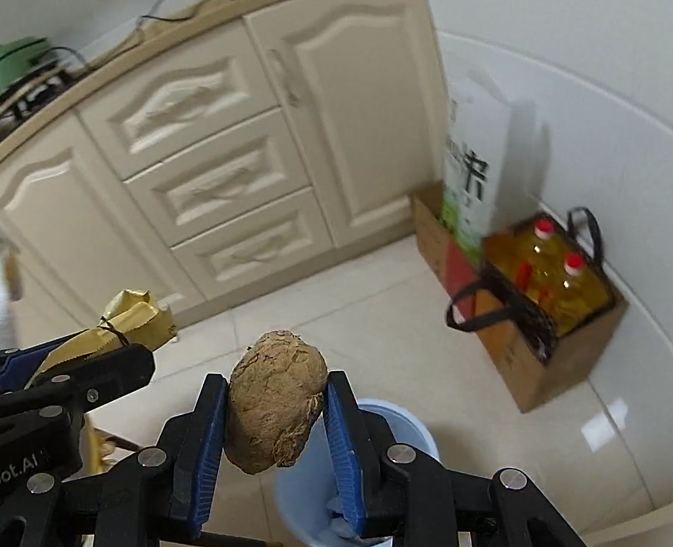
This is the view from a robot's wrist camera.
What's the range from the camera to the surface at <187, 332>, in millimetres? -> 1070 millimetres
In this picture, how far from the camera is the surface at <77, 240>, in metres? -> 0.768 metres
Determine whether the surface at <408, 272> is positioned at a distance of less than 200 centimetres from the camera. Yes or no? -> Yes
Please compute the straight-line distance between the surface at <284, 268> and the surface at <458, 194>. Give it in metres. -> 0.513 metres
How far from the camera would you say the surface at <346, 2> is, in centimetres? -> 62.1 centimetres
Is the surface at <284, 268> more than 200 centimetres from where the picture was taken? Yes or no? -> No
